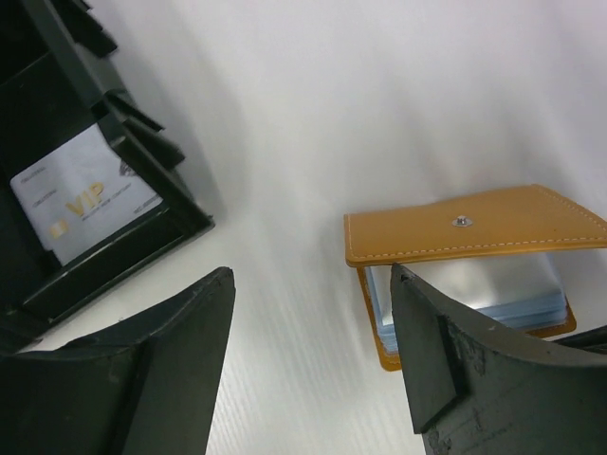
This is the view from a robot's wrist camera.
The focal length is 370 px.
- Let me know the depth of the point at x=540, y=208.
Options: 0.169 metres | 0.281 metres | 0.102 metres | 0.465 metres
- 0.169 metres
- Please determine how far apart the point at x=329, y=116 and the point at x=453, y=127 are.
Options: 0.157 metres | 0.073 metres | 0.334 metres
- 0.073 metres
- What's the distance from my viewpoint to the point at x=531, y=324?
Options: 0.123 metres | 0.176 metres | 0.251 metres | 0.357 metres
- 0.176 metres
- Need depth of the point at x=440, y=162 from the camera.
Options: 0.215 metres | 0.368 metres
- 0.215 metres
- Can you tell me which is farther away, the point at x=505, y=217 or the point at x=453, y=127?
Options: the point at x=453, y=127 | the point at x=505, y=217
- the point at x=453, y=127
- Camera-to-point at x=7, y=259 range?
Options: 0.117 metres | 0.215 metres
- 0.215 metres
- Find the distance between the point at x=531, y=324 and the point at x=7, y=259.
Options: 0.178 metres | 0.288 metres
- 0.288 metres
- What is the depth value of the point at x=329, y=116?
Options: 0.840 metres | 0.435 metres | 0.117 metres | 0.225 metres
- 0.225 metres
